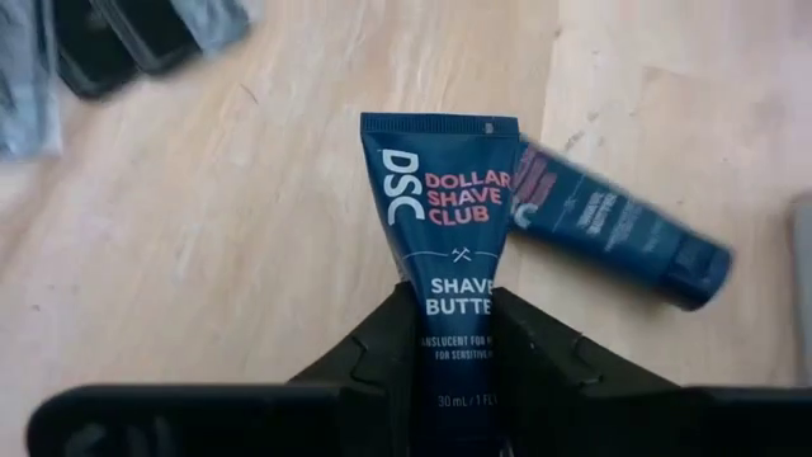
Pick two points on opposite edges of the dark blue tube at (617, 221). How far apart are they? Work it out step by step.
Actual size: about 2.7 cm
Opposite edges: (598, 260), (630, 197)
Size in the image = sqrt((630 - 598)^2 + (260 - 197)^2) = 71 px
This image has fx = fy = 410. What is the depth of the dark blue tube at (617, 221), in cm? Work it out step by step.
Distance from the camera = focal length * actual size / size in the image = 410 * 2.7 / 71 = 15.6 cm
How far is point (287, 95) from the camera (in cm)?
17.9
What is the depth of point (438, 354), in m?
0.09
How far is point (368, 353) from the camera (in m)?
0.07
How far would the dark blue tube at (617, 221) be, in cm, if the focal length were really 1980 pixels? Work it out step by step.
Distance from the camera = focal length * actual size / size in the image = 1980 * 2.7 / 71 = 75.3 cm
